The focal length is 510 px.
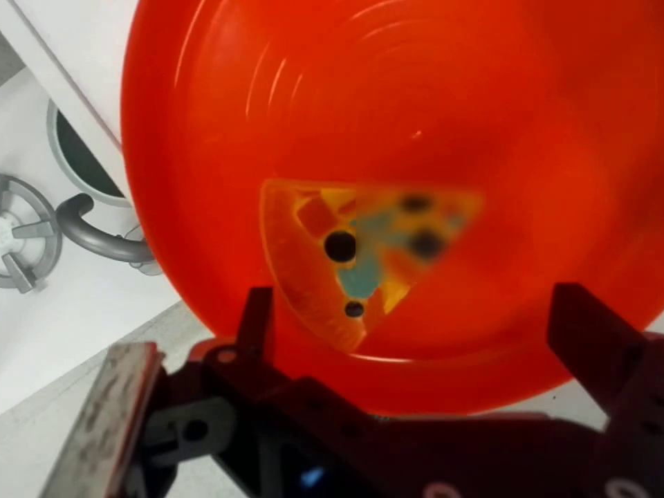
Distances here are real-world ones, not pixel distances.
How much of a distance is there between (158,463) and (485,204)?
0.123 m

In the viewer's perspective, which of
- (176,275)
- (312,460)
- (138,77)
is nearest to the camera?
(312,460)

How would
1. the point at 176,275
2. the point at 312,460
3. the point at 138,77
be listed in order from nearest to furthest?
the point at 312,460, the point at 138,77, the point at 176,275

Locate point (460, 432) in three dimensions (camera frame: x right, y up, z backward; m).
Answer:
(0.023, -0.034, -0.093)

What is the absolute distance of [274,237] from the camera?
0.551 feet

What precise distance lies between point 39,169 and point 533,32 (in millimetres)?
560

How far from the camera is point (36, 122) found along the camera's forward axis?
1.799 feet

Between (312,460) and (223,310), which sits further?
(223,310)

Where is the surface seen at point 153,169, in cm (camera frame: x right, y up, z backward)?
(-5.9, 2.6, -16.5)

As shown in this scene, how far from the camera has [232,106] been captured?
166 mm

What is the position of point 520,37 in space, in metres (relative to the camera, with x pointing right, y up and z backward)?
(0.058, 0.065, -0.157)

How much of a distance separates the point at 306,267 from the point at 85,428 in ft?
0.297

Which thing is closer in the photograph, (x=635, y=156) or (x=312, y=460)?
(x=312, y=460)

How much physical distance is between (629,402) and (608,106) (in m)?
0.100

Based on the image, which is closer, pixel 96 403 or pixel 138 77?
pixel 96 403

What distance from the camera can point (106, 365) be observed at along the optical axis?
4.25 inches

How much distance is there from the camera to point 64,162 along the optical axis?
56.4cm

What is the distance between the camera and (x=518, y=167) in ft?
0.545

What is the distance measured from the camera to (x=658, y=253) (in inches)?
6.35

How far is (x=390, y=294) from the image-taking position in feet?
0.566

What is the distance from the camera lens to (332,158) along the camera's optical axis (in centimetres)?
16.8

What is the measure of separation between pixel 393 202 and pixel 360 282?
2.9cm

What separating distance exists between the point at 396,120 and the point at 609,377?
9.6 cm
